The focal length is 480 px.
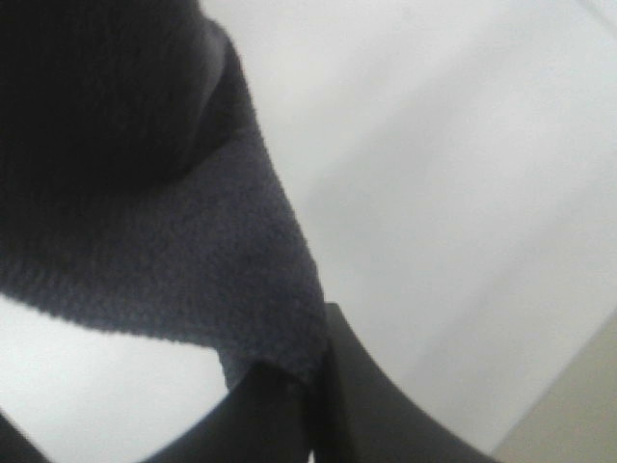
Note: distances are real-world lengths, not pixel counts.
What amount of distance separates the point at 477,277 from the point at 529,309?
50 millimetres

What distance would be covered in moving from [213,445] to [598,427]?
0.44m

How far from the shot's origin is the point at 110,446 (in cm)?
35.4

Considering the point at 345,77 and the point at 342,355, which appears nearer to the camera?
the point at 342,355

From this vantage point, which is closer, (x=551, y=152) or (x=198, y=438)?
(x=198, y=438)

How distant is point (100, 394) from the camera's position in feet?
1.17

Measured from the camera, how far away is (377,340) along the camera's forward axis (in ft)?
1.26

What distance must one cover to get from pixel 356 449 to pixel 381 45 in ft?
1.28

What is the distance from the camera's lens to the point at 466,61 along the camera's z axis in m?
0.41

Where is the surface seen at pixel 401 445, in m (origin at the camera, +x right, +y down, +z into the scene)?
(0.012, 0.030, 0.063)

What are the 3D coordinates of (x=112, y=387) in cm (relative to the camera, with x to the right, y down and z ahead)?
(-14.5, 12.7, 35.9)

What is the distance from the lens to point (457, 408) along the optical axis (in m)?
0.39

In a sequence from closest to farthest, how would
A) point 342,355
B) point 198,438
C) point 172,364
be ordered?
point 198,438 < point 342,355 < point 172,364

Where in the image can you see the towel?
(146, 222)

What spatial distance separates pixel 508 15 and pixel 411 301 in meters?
0.26

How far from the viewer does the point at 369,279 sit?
0.39 meters

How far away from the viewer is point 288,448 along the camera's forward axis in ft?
0.20

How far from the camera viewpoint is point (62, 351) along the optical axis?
0.36m
